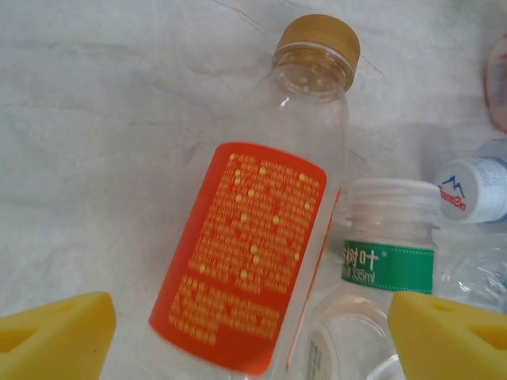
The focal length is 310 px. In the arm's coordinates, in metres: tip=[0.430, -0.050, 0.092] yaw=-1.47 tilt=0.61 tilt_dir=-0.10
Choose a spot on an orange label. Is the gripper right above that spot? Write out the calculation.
Orange label: at (224, 297)
Where the gripper would land: (247, 302)
Gap right in the picture: about -0.008 m
Gap up in the picture: about 0.002 m
Picture right, in the arm's axes = (cos(yaw), sin(yaw)) = (cos(-1.47), sin(-1.47)) = (0.101, -0.995)
Picture up, in the arm's axes = (-sin(yaw), cos(yaw)) = (0.995, 0.101)
Move = gap right * picture right + gap up * picture up = -0.008 * (0.101, -0.995) + 0.002 * (0.995, 0.101) = (0.001, 0.008) m
Goal = tip + move = (0.430, -0.050) + (0.001, 0.008) = (0.431, -0.042) m
Distance to move = sqrt(0.001^2 + 0.008^2) = 0.008 m
Lined up (within 0.02 m)? 0.008 < 0.02, so yes
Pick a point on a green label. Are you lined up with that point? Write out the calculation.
Green label: at (393, 268)
Where the gripper would land: (247, 302)
Gap right in the picture: about 0.062 m
Gap up in the picture: about 0.008 m
Picture right, in the arm's axes = (cos(yaw), sin(yaw)) = (cos(-1.47), sin(-1.47)) = (0.101, -0.995)
Picture up, in the arm's axes = (-sin(yaw), cos(yaw)) = (0.995, 0.101)
Move = gap right * picture right + gap up * picture up = 0.062 * (0.101, -0.995) + 0.008 * (0.995, 0.101) = (0.014, -0.061) m
Goal = tip + move = (0.430, -0.050) + (0.014, -0.061) = (0.444, -0.111) m
Distance to move = sqrt(0.014^2 + (-0.061)^2) = 0.063 m
Lined up (within 0.02 m)? 0.063 >= 0.02, so no
